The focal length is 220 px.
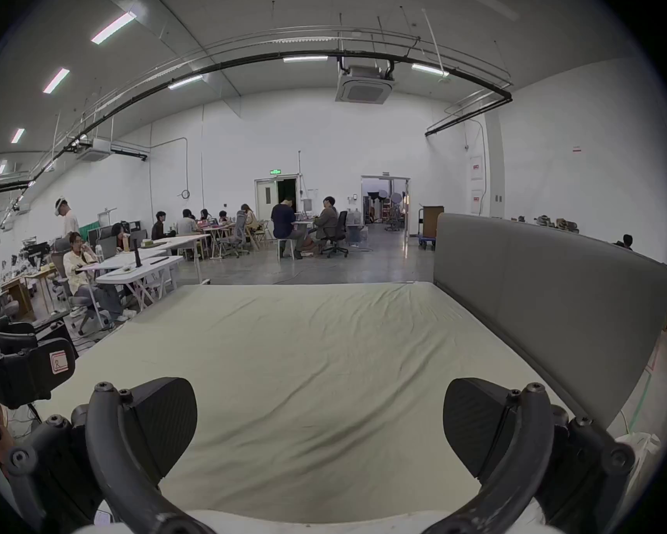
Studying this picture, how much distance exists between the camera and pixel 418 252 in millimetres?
5118

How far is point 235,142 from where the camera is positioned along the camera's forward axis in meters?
6.16

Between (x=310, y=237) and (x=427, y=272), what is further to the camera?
(x=310, y=237)

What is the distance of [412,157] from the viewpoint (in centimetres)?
662.2

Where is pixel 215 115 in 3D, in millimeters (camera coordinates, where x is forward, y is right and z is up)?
(5801, -4003, 5347)

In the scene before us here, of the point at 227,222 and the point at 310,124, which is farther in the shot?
the point at 310,124

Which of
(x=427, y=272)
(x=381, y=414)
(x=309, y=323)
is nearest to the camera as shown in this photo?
(x=381, y=414)

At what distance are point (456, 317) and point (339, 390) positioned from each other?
29.53 inches

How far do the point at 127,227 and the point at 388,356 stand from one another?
9643mm

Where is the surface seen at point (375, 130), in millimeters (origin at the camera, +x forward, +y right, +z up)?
(6338, 1445, 4501)

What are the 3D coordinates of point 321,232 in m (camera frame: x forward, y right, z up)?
(4.515, -0.248, 0.710)

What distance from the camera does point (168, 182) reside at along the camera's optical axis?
624.0 centimetres

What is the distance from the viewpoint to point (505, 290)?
78.6 cm

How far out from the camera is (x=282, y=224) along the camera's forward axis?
413.0cm

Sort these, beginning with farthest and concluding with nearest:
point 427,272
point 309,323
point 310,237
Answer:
point 310,237
point 427,272
point 309,323

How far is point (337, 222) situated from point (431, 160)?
4847 millimetres

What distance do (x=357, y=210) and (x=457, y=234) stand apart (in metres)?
6.06

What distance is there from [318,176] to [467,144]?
18.387 feet

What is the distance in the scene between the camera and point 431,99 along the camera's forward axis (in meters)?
5.98

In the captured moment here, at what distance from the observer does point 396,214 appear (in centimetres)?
726.7

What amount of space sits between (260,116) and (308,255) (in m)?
5.30

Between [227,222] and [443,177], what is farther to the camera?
[443,177]

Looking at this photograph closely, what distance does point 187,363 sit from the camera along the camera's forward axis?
674 millimetres
